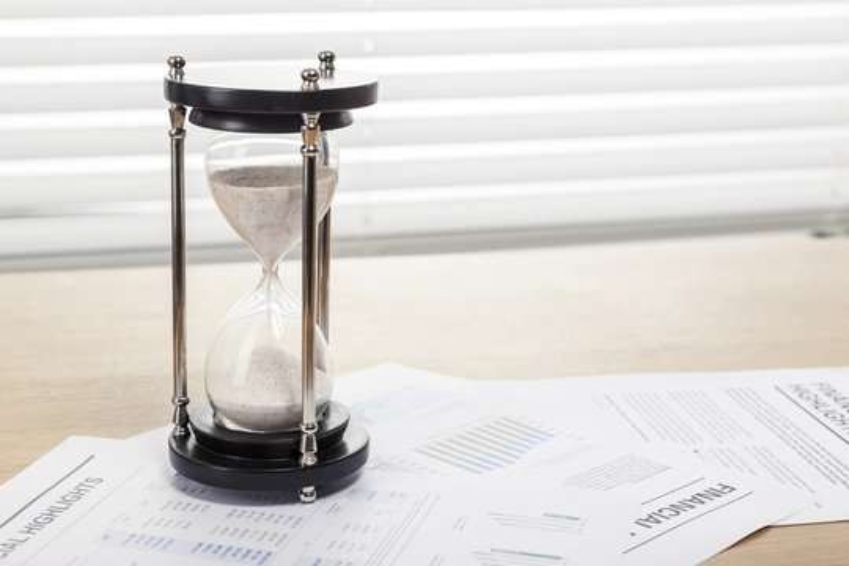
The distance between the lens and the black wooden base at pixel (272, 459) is 88.2cm.
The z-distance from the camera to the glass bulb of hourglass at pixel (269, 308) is 89.3cm.
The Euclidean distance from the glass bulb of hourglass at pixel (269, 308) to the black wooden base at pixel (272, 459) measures 6.9cm.
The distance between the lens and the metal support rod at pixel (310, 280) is 86.6cm.
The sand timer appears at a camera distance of 89.1cm.
